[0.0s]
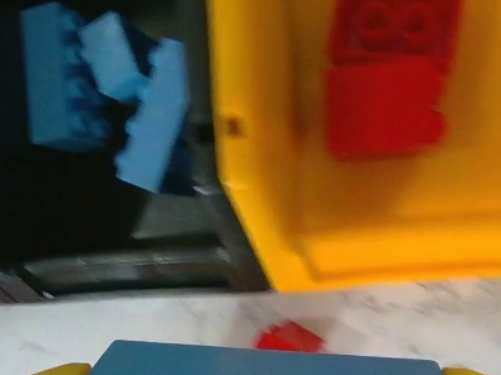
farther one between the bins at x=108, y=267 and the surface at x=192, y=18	The bins at x=108, y=267.
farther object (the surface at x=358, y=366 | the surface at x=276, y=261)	The surface at x=276, y=261.
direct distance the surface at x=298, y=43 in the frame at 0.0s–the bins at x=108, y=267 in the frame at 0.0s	12.7 cm.
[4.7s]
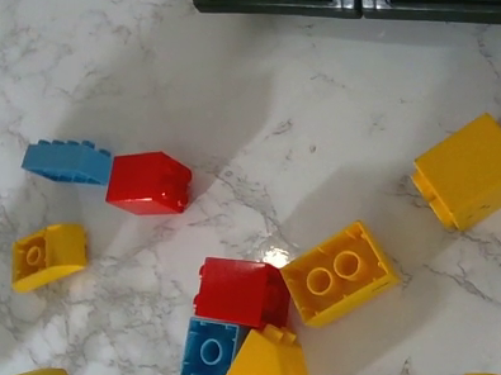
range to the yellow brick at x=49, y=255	33.8 cm.
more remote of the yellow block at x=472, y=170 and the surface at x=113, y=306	The surface at x=113, y=306.
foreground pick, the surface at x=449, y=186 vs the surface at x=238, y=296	The surface at x=449, y=186.
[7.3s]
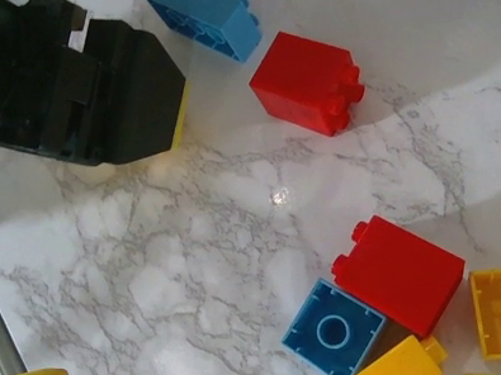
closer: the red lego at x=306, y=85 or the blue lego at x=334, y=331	The blue lego.
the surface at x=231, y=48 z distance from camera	28.7 cm.
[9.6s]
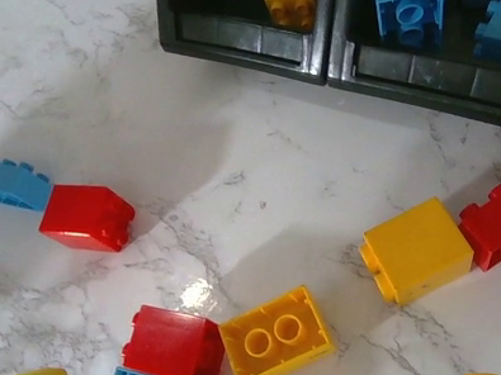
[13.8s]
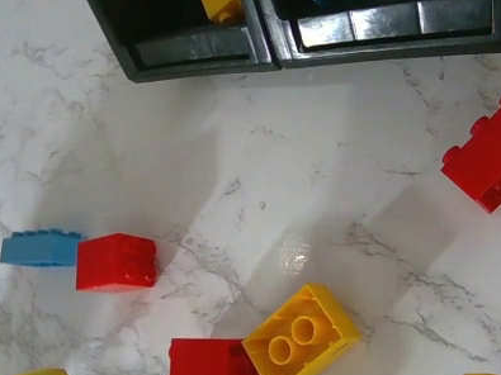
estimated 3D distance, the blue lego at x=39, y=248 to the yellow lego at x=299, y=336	21.0 cm.
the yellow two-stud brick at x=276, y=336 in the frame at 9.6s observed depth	23.4 cm.
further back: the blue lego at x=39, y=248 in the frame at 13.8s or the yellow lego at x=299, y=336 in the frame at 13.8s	The blue lego.
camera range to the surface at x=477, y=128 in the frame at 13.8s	19.9 cm.
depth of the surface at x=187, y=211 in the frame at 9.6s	30.7 cm.
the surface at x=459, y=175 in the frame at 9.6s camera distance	26.2 cm.
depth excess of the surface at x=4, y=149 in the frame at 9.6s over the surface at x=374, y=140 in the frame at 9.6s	9.8 cm.
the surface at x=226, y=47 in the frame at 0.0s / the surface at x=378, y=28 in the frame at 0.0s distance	7.4 cm.
